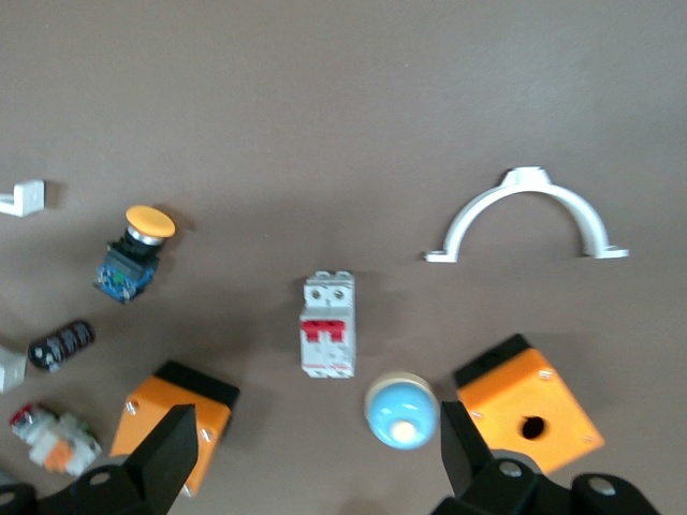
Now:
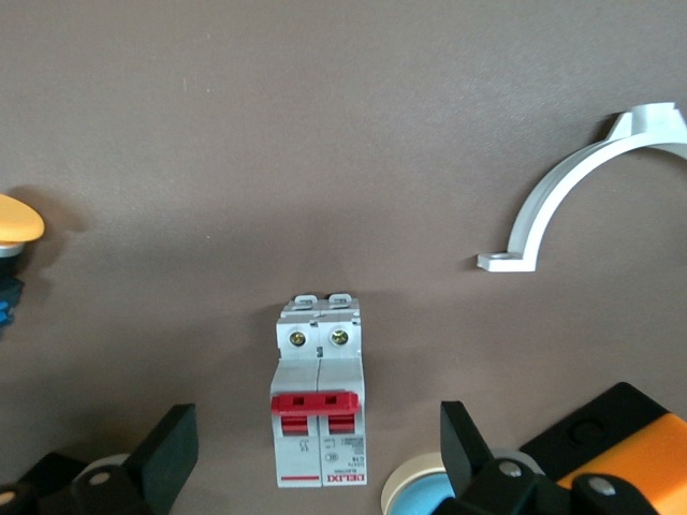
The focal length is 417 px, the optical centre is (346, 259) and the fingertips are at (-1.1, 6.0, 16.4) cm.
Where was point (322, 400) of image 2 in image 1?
[326, 323]
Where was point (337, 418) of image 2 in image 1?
[334, 334]
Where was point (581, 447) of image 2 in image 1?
[482, 368]
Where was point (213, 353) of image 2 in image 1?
[266, 304]
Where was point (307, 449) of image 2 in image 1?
[318, 350]
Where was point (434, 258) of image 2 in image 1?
[399, 252]
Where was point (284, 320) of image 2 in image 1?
[308, 284]
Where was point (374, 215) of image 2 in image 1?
[364, 224]
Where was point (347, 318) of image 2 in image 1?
[344, 284]
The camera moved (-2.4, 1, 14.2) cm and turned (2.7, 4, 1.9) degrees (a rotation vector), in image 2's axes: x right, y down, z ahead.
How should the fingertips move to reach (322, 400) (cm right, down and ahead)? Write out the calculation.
In image 1: (326, 323)
Lens distortion: small
With the camera's turn undone = (326, 323) rotated by (-2.7, -4, -1.9) degrees = (299, 345)
Shift in y = 345 − 400 = -55 px
Pixels from centre = 345 − 259 = 86 px
Depth = (focal length × move down − pixels from centre × move ahead) / shift = (417 × 1 − 86 × 14.2) / (-55) = (417 − 1221.2) / (-55) = -804.2 / (-55) = 14.6 cm
Right of the camera = (x − centre x) × depth / focal length = (322 − 346) × 14.6 / 417 = -0.8 cm
Down from the camera = (y − centre y) × depth / focal length = (400 − 259) × 14.6 / 417 = 4.9 cm
Offset = (right, down, depth) − fingertips = (-0.8, 4.9, 14.6) − (-1.1, 6.0, 16.4) = (0.3, -1.1, -1.8) cm
Is that point where the fingertips would close? maybe
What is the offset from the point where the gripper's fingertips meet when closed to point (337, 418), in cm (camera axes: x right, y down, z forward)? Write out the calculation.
In image 1: (334, 334)
Lens distortion: small
With the camera's turn undone = (334, 334) rotated by (-2.7, -4, -1.9) degrees = (307, 356)
Shift in y = 356 − 418 = -62 px
Pixels from centre = 356 − 259 = 97 px
Depth = (focal length × move down − pixels from centre × move ahead) / shift = (417 × 1 − 97 × 14.2) / (-62) = (417 − 1377.4) / (-62) = -960.4 / (-62) = 15.5 cm
Right of the camera = (x − centre x) × depth / focal length = (337 − 346) × 15.5 / 417 = -0.3 cm
Down from the camera = (y − centre y) × depth / focal length = (418 − 259) × 15.5 / 417 = 5.9 cm
Offset = (right, down, depth) − fingertips = (-0.3, 5.9, 15.5) − (-1.1, 6.0, 16.4) = (0.8, -0.1, -0.9) cm
Is that point where the fingertips would close? yes
